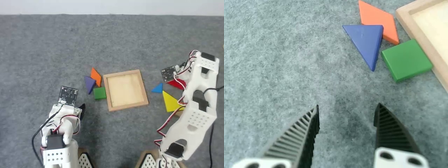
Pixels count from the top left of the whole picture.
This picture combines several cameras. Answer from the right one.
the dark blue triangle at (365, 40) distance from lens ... 17.0 centimetres
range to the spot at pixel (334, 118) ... 16.0 centimetres
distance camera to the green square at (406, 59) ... 15.6 centimetres
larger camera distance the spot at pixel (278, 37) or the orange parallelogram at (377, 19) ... the spot at pixel (278, 37)
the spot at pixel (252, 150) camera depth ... 16.4 centimetres
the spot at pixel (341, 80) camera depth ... 17.3 centimetres
